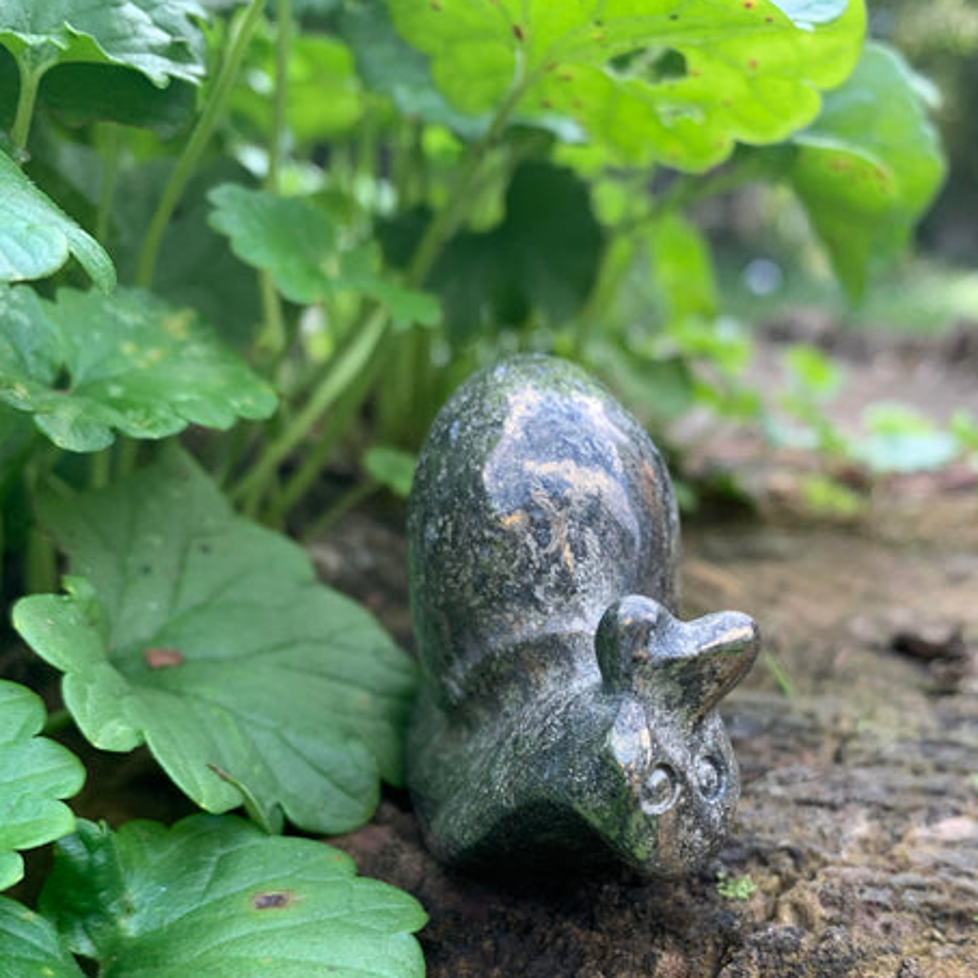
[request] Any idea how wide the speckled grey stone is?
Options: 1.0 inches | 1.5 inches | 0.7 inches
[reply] 1.5 inches
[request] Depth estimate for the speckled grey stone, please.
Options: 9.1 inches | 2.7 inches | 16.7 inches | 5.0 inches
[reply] 9.1 inches
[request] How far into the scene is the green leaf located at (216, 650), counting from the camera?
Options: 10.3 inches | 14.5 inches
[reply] 10.3 inches
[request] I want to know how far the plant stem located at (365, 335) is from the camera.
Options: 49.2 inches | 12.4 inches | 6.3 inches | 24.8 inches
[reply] 12.4 inches
